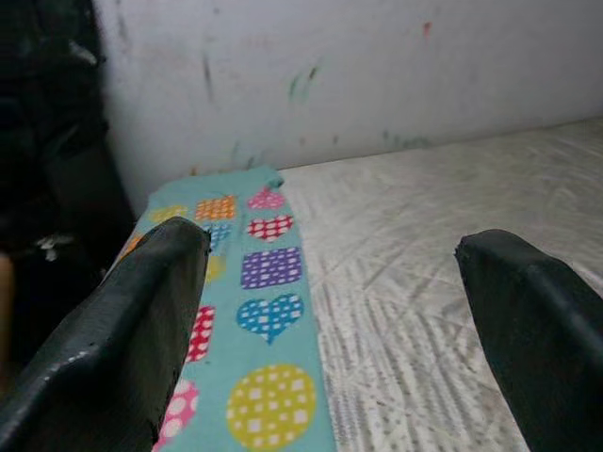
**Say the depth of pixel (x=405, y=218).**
36.9 in.

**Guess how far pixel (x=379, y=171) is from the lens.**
47.9 in.

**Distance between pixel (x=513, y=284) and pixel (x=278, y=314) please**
25.6 in.

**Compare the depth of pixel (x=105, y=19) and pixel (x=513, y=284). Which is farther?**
Pixel (x=105, y=19).

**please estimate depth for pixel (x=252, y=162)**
54.1 in.

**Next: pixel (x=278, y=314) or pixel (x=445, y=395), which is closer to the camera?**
Pixel (x=445, y=395).

